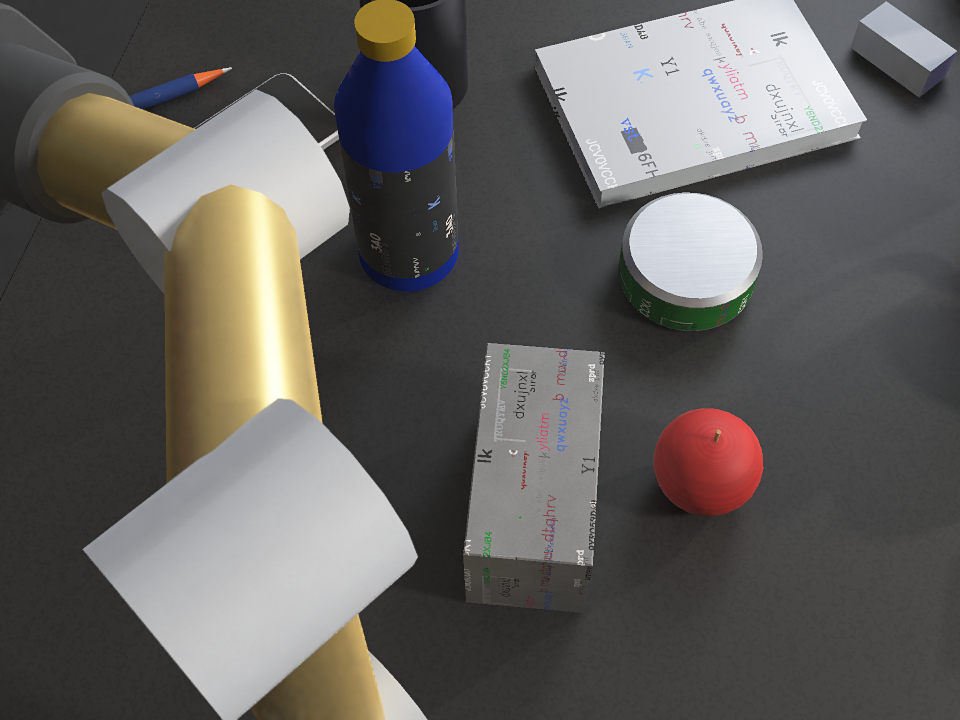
From the camera's point of view, is the box located at (534, 478) more than 130cm away? (yes/no)
no
Is the block located at (903, 49) nearer than 37cm to the camera or not? (yes/no)
no
closest to cam between the bottle located at (398, 153) and pixel (183, 45)?
Of the two, the bottle located at (398, 153) and pixel (183, 45), the one nearest the camera is the bottle located at (398, 153).
In this picture, how far from the camera is the can located at (689, 261)? Answer in centimeters.
In camera coordinates, the can located at (689, 261) has a depth of 74.3cm.
